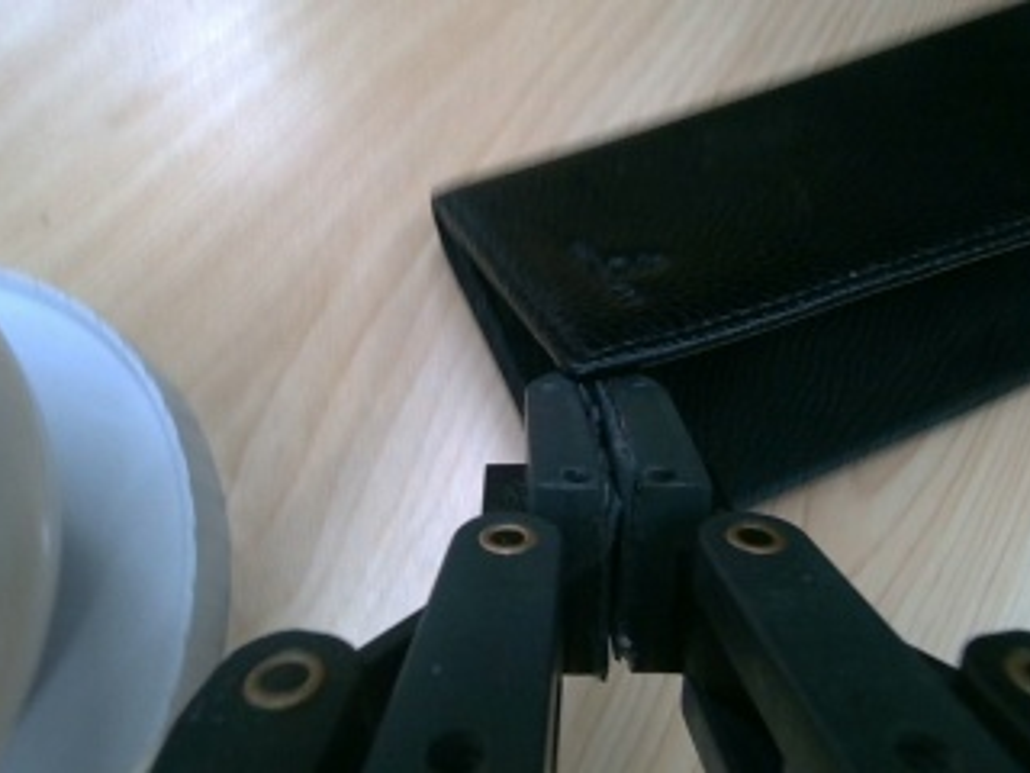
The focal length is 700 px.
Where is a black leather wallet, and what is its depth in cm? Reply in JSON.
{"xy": [867, 243], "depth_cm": 12.6}
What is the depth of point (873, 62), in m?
0.181
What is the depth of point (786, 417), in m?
0.152
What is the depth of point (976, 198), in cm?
13.4
